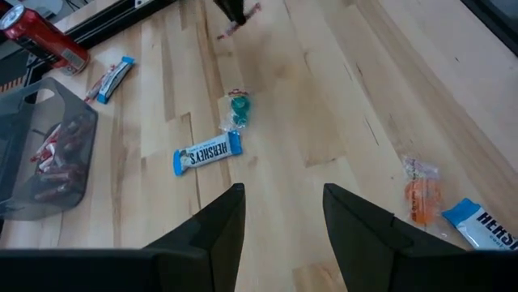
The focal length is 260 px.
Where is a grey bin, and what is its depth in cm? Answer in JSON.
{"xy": [38, 195], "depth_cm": 33.9}
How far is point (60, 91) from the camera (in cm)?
39.5
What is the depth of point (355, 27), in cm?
33.7
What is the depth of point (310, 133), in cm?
29.9
